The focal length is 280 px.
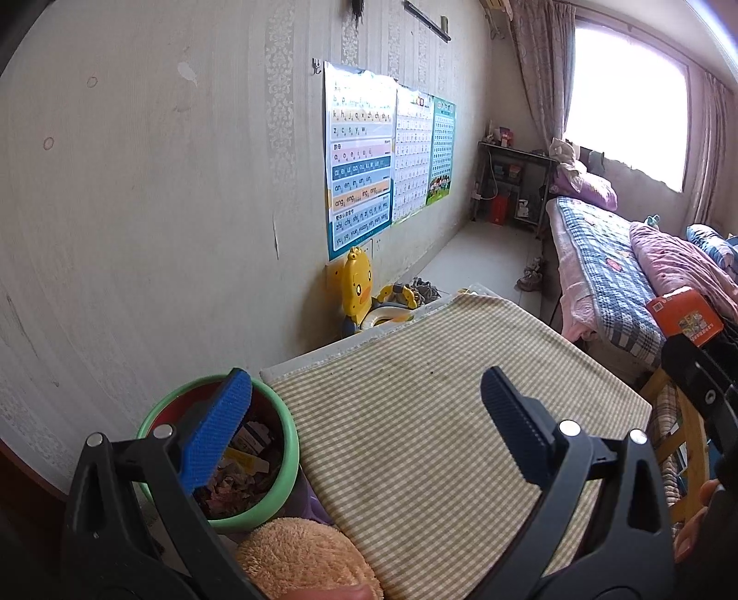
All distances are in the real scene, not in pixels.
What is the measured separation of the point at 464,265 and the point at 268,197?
139.5 cm

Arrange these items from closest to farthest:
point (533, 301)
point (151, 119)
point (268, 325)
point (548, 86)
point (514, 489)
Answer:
point (514, 489) → point (151, 119) → point (268, 325) → point (533, 301) → point (548, 86)

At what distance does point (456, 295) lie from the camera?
2.048ft

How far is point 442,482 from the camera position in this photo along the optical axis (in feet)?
0.936

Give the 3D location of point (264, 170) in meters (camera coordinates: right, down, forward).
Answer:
(-0.221, -0.259, 0.547)

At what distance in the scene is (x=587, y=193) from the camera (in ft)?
5.284

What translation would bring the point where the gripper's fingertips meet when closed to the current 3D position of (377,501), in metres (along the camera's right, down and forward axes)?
(0.012, 0.211, 0.135)

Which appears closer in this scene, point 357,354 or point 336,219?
point 357,354

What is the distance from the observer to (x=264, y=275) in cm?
65.5

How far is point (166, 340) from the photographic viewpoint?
45.9 cm

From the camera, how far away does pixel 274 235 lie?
0.639 m

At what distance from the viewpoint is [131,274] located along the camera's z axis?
0.363 meters

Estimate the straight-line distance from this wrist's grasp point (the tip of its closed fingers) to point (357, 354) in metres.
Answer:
0.352

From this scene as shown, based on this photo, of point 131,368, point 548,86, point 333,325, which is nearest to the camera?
point 131,368

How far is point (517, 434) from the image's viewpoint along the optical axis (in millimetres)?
75

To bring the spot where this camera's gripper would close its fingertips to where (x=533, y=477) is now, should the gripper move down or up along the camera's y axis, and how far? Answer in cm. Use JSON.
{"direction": "down", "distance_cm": 2.2}

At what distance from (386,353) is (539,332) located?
33.2cm

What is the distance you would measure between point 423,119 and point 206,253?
1059 mm

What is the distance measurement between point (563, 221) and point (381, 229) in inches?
41.50

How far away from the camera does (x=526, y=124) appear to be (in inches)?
79.92

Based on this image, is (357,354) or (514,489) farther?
(357,354)

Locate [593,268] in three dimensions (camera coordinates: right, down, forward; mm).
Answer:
(708, -69, 681)

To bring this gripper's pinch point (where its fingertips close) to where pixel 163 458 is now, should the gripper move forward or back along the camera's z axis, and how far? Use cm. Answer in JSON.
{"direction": "back", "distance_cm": 7.9}

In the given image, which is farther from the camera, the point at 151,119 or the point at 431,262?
the point at 431,262

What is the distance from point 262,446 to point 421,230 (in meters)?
1.288

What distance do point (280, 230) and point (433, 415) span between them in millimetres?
524

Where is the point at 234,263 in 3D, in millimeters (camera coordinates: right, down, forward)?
(-287, -57, 564)
